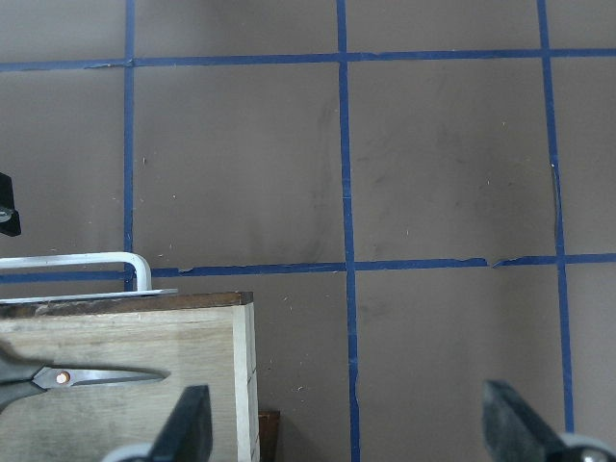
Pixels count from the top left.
Report the depth value at the surface at (455, 330).
Answer:
About 49.7 cm from the camera.
Find the depth of the surface at (290, 115).
Answer:
50.5 cm or so.
What's the camera depth reading for the surface at (429, 152)?
Answer:
Depth: 50.7 cm.
Let me know the depth of the surface at (469, 378).
Answer:
Roughly 49.4 cm.
Camera distance of the surface at (573, 52)?
Answer:
51.8 cm.
What's the as-the-crow-flies distance from the surface at (213, 119) to the surface at (573, 52)?
Answer:
The distance is about 42.4 cm.
What distance separates the surface at (507, 259) from the camera?
Answer:
Somewhere near 50.3 cm.
I'd like the distance from the camera to the surface at (213, 119).
Answer:
50.3 cm.
